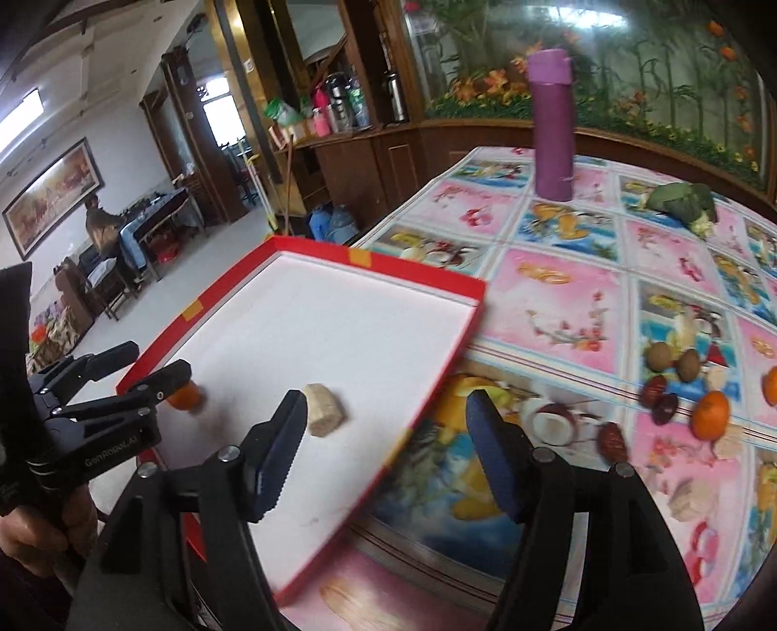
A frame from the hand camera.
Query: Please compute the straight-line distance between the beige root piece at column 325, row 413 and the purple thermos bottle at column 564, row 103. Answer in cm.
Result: 43.5
